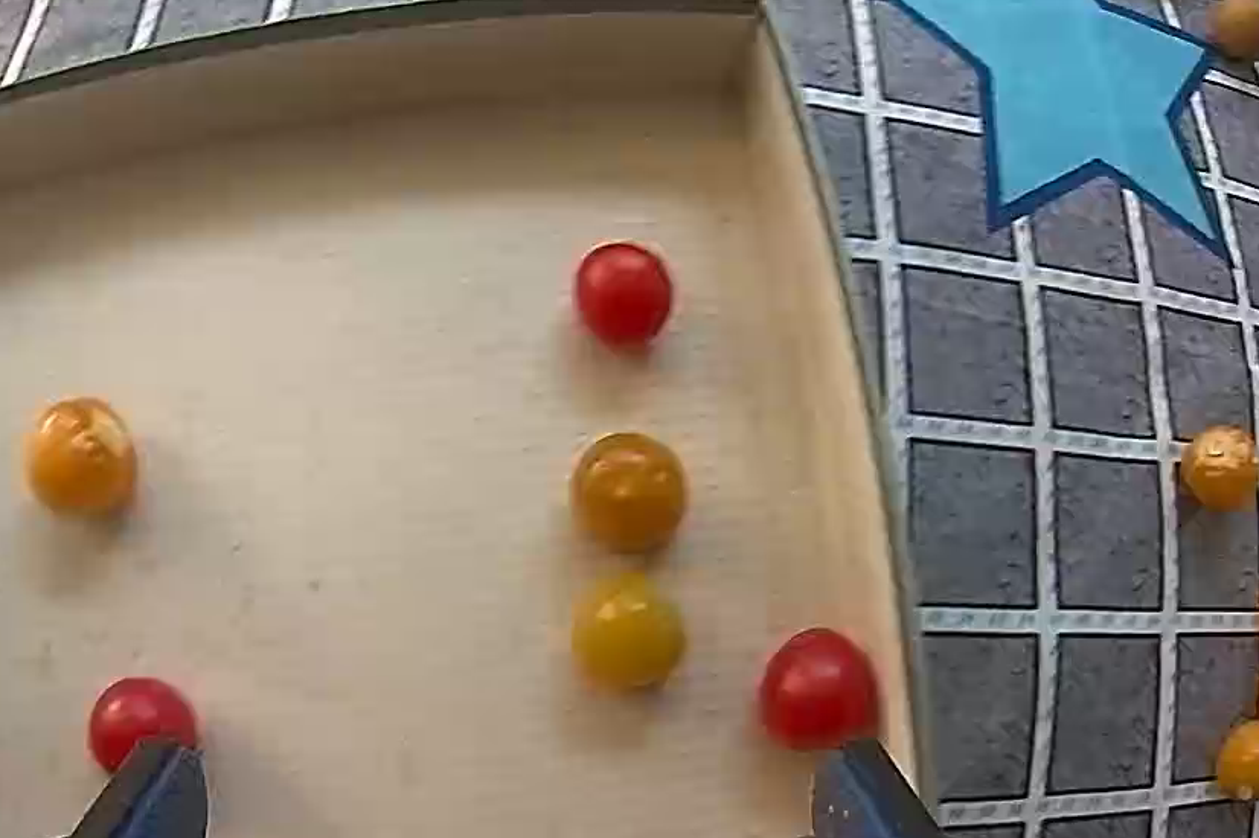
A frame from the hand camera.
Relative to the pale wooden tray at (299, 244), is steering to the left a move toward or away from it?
toward
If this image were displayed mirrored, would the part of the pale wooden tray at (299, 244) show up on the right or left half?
right
